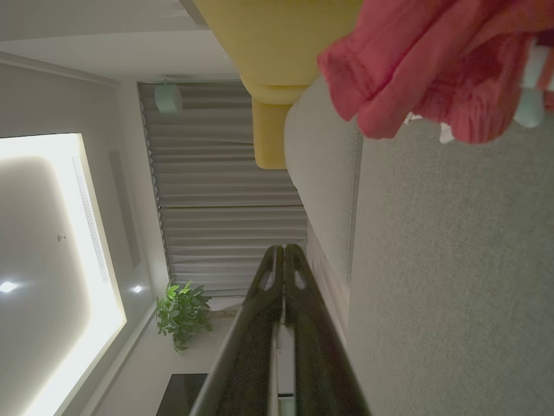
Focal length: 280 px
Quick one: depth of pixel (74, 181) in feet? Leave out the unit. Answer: 8.6
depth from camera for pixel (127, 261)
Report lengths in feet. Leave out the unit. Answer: 11.5
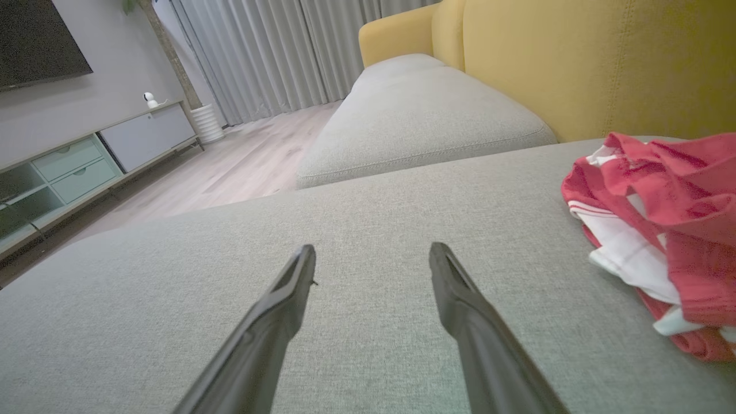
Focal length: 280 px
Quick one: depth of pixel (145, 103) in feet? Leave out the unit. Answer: 8.0
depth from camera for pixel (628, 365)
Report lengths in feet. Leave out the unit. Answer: 0.5
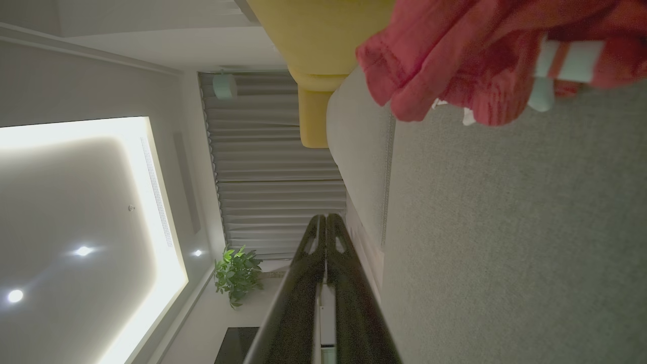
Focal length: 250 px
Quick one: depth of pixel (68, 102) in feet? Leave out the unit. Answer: 6.0
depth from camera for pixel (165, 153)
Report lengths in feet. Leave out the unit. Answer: 9.9
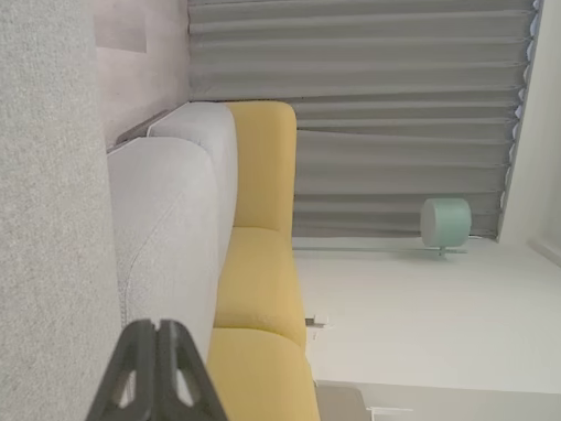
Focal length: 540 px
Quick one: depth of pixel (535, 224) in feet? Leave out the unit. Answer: 12.9
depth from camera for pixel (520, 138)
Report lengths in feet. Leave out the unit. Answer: 12.4
